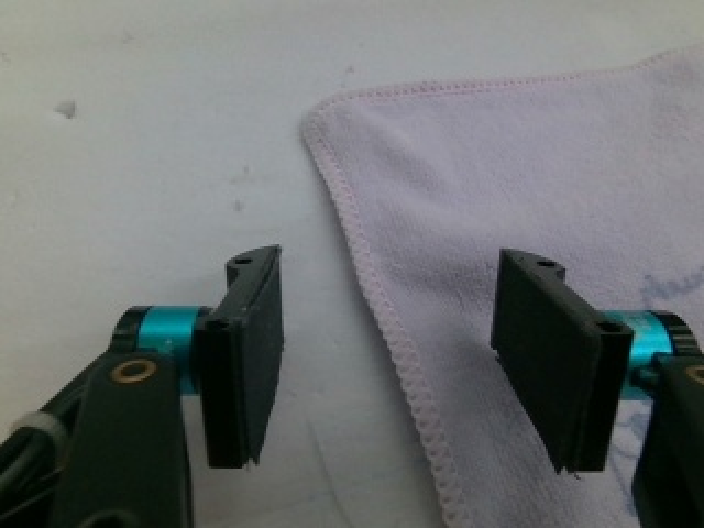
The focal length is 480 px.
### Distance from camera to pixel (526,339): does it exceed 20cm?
No.

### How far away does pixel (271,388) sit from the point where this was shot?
8.3cm.

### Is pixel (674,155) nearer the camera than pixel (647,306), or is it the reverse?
Pixel (647,306).

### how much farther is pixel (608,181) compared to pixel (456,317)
2.8cm.

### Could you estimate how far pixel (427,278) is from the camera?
12.0cm.

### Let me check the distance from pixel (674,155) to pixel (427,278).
9.7cm.

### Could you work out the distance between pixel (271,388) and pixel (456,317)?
5.2cm.

